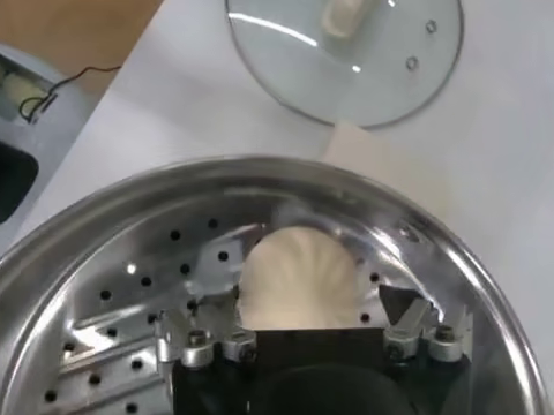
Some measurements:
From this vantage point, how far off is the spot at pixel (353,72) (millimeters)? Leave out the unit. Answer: 432
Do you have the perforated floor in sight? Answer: Yes.
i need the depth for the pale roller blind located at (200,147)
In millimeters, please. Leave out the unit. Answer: Not found.
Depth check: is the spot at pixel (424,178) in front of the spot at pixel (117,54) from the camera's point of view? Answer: Yes.
